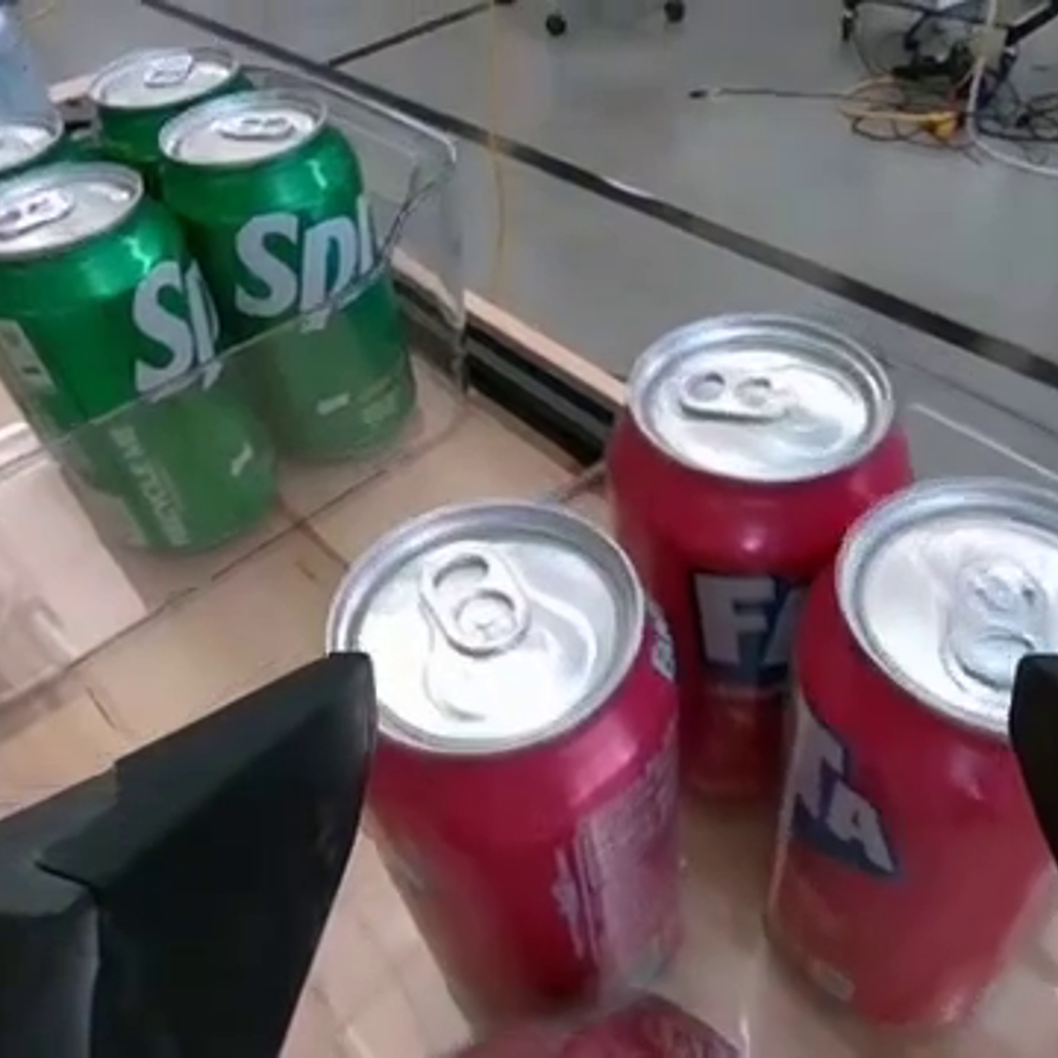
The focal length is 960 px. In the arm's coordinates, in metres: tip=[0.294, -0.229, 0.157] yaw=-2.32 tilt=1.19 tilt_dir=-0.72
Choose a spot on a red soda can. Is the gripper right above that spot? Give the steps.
Red soda can: pixel (506, 627)
Going straight down, the gripper lands: below the picture
Gap right in the picture ≈ -0.030 m
Gap up in the picture ≈ 0.041 m
Picture right, in the arm's axes = (cos(yaw), sin(yaw)) = (cos(-2.32), sin(-2.32)) = (-0.681, -0.732)
Picture up, in the arm's axes = (-sin(yaw), cos(yaw)) = (0.732, -0.681)
Move = gap right * picture right + gap up * picture up = -0.030 * (-0.681, -0.732) + 0.041 * (0.732, -0.681) = (0.050, -0.006) m
New position = tip + move = (0.294, -0.229) + (0.050, -0.006) = (0.344, -0.235) m
Length of the move = sqrt(0.050^2 + (-0.006)^2) = 0.050 m
Lined up (within 0.02 m)? 0.050 >= 0.02, so no
